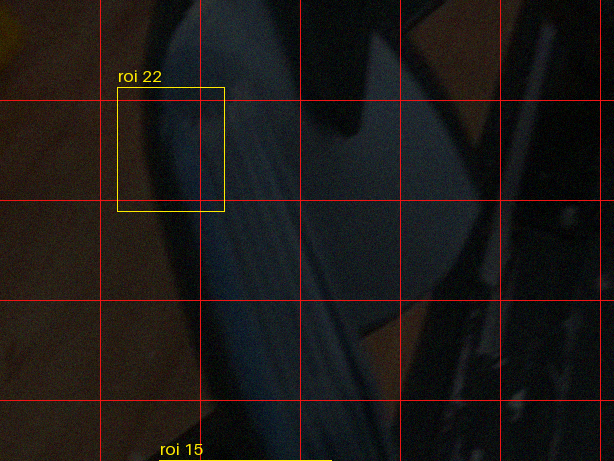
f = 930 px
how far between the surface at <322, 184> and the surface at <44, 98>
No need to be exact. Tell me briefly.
I get 488 mm.
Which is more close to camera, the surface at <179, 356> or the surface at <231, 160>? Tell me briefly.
The surface at <231, 160> sits closer.
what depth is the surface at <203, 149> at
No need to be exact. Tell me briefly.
That's 124 mm.
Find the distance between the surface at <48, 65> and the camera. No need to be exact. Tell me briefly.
The surface at <48, 65> sits about 644 mm away.
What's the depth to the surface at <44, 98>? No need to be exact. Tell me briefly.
Maybe 625 mm.
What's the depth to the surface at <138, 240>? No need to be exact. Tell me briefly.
Somewhere near 565 mm.
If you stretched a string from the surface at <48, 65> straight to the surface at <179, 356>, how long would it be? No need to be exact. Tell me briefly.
They're about 235 mm apart.
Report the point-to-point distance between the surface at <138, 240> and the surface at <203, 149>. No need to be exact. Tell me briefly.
Roughly 449 mm in a straight line.
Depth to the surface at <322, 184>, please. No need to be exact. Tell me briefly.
The depth is 173 mm.
